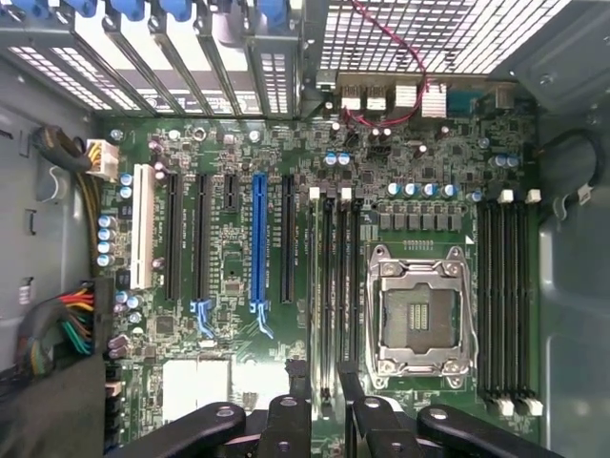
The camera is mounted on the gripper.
Roughly how far is the surface at (x=344, y=347) from the socket at (x=420, y=316) in the actual scene?
6.0 cm or so.
How far back from the lens is the socket at (x=420, y=316)?
That's 27.2 cm.
Need depth of the surface at (x=344, y=347) from the camera.
It's roughly 27.0 cm from the lens.
What's the 3D distance the surface at (x=335, y=353) to the surface at (x=468, y=181)?
Looks like 16.1 cm.
distance from camera to the surface at (x=339, y=159)?
Depth: 27.0 cm.
At what distance from the camera does the surface at (x=171, y=361) appear?
The surface at (x=171, y=361) sits about 26.4 cm away.
